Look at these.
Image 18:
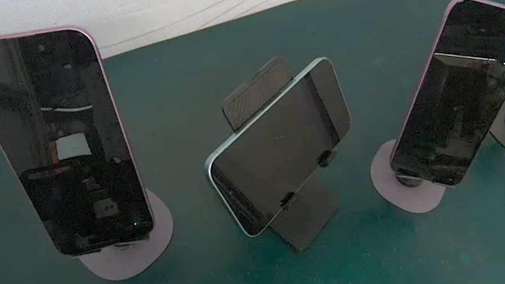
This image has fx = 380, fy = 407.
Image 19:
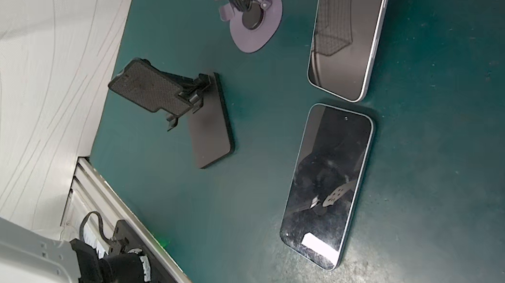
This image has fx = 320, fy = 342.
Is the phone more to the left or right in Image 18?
left
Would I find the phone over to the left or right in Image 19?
right
